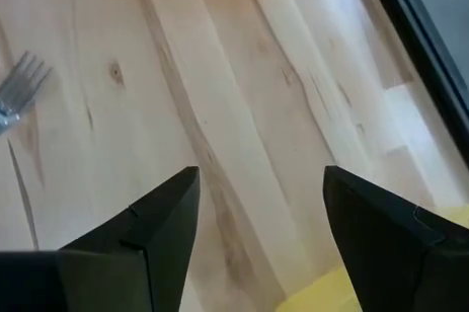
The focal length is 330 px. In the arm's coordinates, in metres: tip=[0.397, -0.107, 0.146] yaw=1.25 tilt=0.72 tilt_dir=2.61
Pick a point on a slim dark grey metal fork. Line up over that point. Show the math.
Slim dark grey metal fork: at (7, 105)
Spot straight below the gripper: (216, 220)
Offset right in the picture: about -0.157 m
Offset up in the picture: about 0.075 m
Picture right, in the arm's axes = (cos(yaw), sin(yaw)) = (cos(1.25), sin(1.25)) = (0.315, 0.949)
Picture up, in the arm's axes = (-sin(yaw), cos(yaw)) = (-0.949, 0.315)
Move = offset right * picture right + offset up * picture up = -0.157 * (0.315, 0.949) + 0.075 * (-0.949, 0.315) = (-0.121, -0.125) m
New position = tip + move = (0.397, -0.107) + (-0.121, -0.125) = (0.276, -0.232) m
Distance to move = sqrt((-0.121)^2 + (-0.125)^2) = 0.174 m
Already lined up (within 0.02 m)? 0.174 >= 0.02, so no
